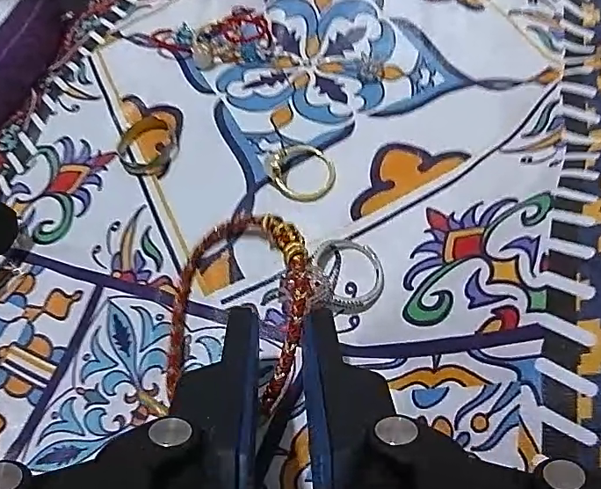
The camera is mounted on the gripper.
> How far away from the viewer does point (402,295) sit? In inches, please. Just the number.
5.6
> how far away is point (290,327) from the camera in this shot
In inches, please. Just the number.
5.7
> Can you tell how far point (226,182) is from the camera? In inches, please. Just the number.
6.8
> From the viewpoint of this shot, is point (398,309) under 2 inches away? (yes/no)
no
